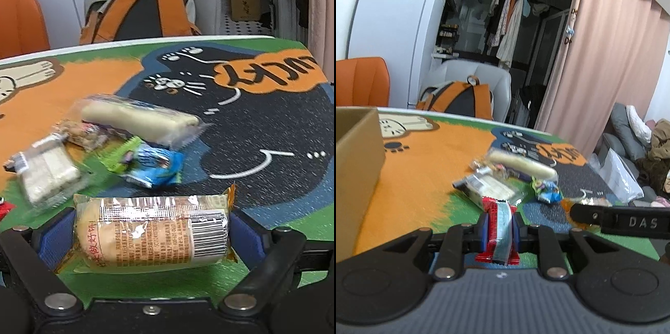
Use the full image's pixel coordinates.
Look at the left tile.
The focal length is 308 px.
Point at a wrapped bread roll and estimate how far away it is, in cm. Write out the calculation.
Location: (153, 230)
Opposite edges: (75, 236), (227, 232)
Size in the image = √((227 − 75)² + (236 − 232)²) = 152 px
Actual size ≈ 6.5 cm
Depth = focal length × actual size / size in the image = 308 × 6.5 / 152 = 13.2 cm
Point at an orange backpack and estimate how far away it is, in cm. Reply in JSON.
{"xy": [143, 4], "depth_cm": 78.1}
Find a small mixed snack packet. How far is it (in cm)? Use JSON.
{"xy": [81, 132], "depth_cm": 29.7}
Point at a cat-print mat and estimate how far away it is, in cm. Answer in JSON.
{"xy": [266, 124], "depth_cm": 28.8}
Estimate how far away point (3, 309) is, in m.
0.049
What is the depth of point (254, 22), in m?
2.539
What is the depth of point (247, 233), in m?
0.108
